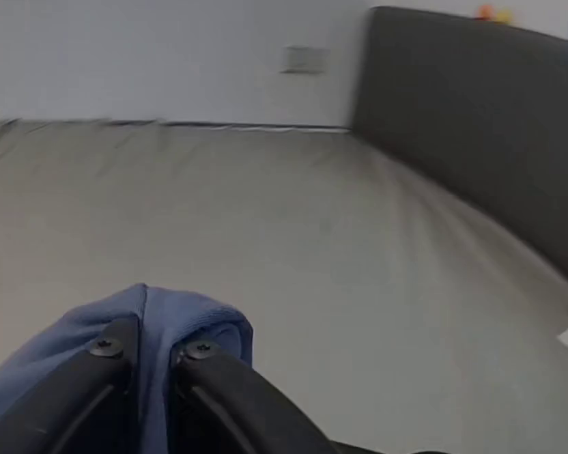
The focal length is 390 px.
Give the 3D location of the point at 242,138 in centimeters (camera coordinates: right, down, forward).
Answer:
(-13.2, -28.9, 126.2)

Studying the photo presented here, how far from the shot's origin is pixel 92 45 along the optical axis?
1.012m

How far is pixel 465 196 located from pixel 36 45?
138.7 cm

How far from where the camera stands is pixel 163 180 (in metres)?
0.909

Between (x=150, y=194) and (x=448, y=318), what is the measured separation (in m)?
0.665

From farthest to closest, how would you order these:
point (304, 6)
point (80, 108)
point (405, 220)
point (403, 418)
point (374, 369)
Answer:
point (304, 6), point (80, 108), point (405, 220), point (374, 369), point (403, 418)

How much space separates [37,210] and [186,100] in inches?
28.94

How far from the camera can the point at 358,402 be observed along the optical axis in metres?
0.501

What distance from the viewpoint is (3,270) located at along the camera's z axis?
516 mm

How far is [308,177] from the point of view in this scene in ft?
3.573

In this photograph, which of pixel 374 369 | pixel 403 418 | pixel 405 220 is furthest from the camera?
pixel 405 220

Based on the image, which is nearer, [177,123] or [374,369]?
[374,369]

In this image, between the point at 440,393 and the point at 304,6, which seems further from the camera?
the point at 304,6

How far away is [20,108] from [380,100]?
1.276 metres

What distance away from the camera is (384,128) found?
1.392m

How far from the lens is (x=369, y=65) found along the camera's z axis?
1.412m

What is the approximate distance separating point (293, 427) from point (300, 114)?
1.493 meters

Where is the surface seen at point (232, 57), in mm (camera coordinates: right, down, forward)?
(-158, -582, 1248)

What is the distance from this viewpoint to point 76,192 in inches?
30.30

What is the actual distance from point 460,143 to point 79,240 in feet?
3.426

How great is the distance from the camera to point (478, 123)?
40.39 inches

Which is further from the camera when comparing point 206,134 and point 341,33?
point 341,33

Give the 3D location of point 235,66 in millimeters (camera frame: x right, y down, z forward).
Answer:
(-152, -554, 1270)
